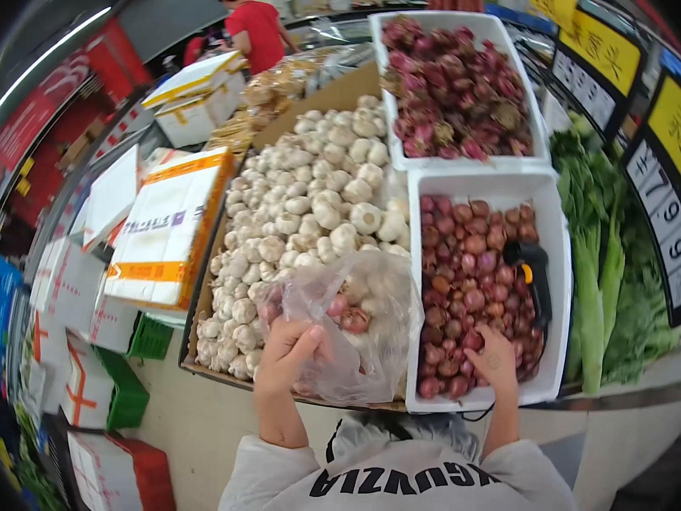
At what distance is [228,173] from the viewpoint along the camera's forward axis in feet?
2.57

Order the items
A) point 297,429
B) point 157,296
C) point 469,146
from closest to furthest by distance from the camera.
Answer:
point 297,429 < point 469,146 < point 157,296

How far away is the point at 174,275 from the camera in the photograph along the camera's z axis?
1.940ft

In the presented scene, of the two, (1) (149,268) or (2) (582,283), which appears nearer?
(2) (582,283)

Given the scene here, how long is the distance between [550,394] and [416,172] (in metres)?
0.46

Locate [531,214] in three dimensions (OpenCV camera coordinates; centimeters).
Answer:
(38.5, -8.3, 42.3)

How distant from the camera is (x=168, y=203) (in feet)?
2.37

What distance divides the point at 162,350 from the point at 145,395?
40.5cm

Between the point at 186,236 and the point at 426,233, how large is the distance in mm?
616

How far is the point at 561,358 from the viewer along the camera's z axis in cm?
30.1

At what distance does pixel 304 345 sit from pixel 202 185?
69.7 centimetres

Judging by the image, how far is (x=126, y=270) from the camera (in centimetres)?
63.7

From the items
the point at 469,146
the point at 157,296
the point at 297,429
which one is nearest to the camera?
the point at 297,429

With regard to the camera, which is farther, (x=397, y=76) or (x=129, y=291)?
(x=129, y=291)

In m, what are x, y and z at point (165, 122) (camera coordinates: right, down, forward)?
(-1.044, -0.795, 1.160)

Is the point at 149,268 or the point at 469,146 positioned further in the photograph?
the point at 149,268

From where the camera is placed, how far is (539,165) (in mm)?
344

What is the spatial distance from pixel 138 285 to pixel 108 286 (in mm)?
194

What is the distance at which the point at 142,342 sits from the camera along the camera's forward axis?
1.30 meters

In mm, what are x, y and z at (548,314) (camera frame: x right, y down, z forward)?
(377, 106, 355)

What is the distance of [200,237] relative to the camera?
0.67m

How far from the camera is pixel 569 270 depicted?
314 millimetres

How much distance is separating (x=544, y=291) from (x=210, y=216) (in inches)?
33.58
